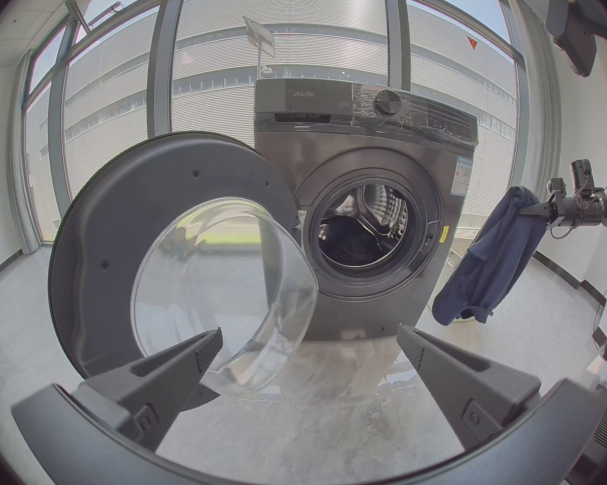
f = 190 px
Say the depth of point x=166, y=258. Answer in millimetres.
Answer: roughly 169 millimetres
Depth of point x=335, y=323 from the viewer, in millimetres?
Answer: roughly 627 millimetres
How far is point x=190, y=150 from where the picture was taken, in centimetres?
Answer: roughly 16.2 centimetres
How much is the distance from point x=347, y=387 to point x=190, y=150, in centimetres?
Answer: roughly 72.6 centimetres
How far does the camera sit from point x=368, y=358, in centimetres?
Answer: roughly 60.9 centimetres
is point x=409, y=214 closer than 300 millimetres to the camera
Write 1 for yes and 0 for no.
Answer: 0
